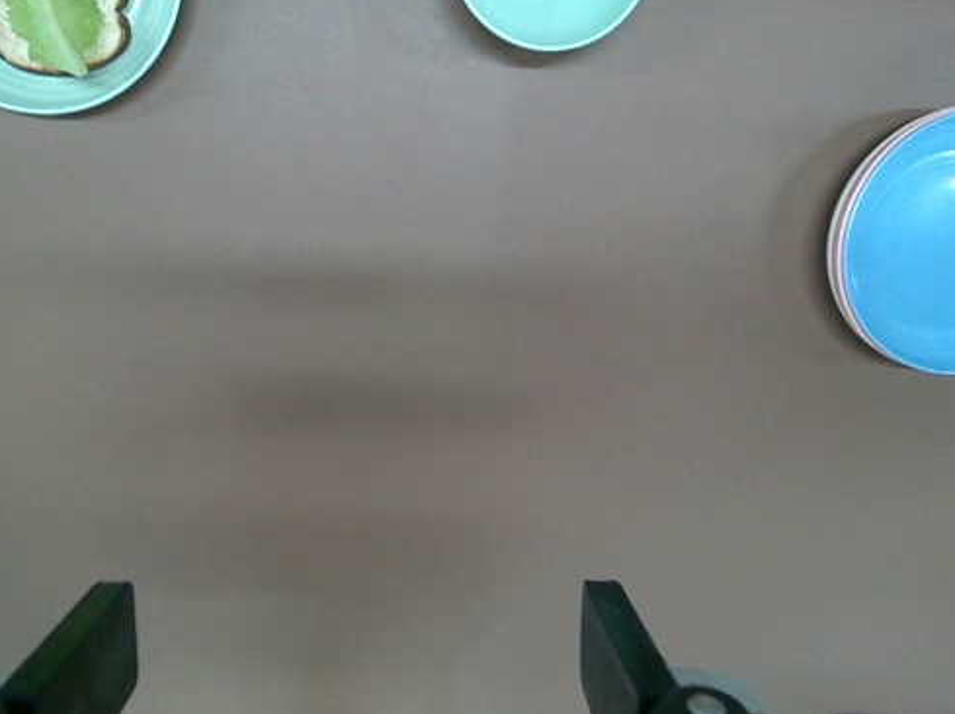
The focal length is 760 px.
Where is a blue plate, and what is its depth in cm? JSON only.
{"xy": [934, 240], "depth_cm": 57.1}
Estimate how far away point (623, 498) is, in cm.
62.4
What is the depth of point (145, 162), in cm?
54.9
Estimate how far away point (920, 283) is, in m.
0.58
